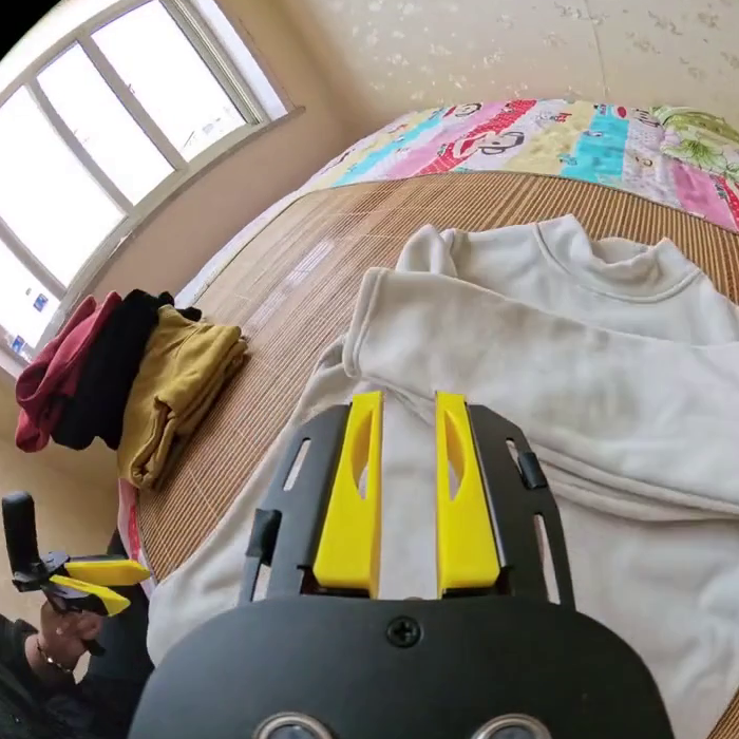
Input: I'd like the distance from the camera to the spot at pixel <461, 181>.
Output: 53 cm.
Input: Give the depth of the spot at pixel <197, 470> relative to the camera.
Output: 36 cm.
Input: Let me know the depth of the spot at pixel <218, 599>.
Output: 24 cm.
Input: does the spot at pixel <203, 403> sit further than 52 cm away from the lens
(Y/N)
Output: N.
